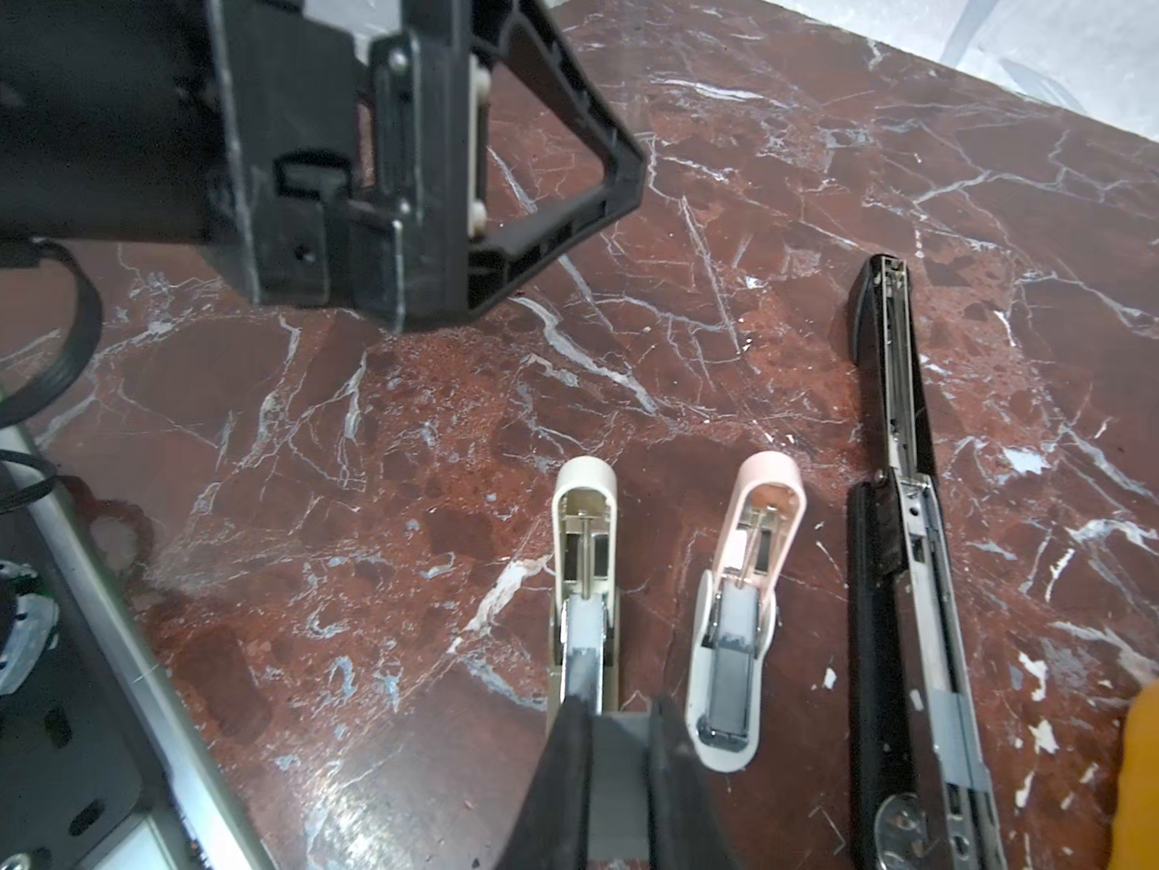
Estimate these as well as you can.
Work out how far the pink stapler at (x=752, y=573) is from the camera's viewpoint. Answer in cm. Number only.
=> 19.5
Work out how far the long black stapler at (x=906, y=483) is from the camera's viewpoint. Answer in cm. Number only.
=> 21.7
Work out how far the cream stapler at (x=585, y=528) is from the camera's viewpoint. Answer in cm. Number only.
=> 18.0
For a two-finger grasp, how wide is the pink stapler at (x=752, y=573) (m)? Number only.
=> 0.031
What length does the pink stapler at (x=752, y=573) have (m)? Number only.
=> 0.112
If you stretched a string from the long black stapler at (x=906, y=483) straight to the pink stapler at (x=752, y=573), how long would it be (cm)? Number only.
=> 8.4
